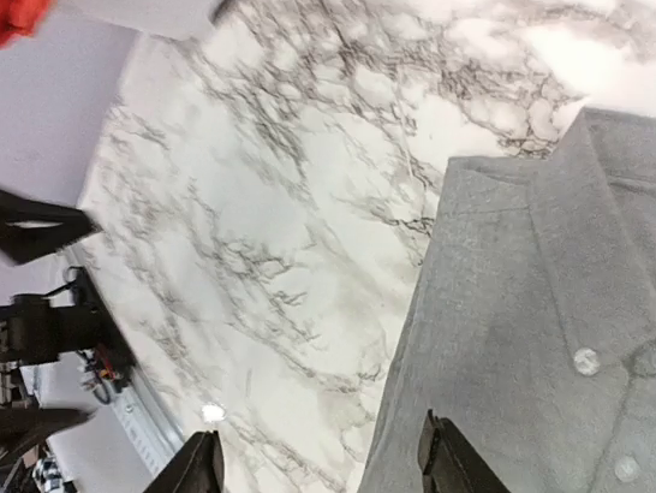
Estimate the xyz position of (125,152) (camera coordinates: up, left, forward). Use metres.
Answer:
(0.119, 0.255, 0.470)

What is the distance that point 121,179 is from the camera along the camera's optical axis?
47.2 centimetres

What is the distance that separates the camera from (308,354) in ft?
0.970

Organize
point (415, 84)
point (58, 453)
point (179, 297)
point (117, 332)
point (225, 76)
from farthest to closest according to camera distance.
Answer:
point (58, 453) > point (117, 332) > point (179, 297) > point (225, 76) > point (415, 84)

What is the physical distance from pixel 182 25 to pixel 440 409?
1.257 ft

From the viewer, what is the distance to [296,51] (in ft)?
1.007

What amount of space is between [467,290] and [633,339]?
3.54 inches

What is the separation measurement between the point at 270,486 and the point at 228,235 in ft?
0.733

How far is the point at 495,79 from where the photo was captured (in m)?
0.218

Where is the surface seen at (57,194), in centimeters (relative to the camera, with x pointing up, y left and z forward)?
(8.4, 43.8, 56.8)

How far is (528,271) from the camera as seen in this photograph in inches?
7.52

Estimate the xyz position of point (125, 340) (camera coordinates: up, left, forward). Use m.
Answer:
(-0.118, 0.249, 0.462)

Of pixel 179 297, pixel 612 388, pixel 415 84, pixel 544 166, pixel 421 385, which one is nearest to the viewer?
pixel 612 388

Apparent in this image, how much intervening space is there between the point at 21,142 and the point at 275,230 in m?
0.453

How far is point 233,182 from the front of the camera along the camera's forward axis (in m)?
0.345

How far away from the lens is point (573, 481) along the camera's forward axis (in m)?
0.158

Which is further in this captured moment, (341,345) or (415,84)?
(341,345)

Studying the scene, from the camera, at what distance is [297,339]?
0.989 feet

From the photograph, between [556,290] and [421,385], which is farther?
[421,385]

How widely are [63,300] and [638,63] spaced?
76.2cm

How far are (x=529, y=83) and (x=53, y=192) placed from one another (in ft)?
2.167

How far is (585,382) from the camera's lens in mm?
164
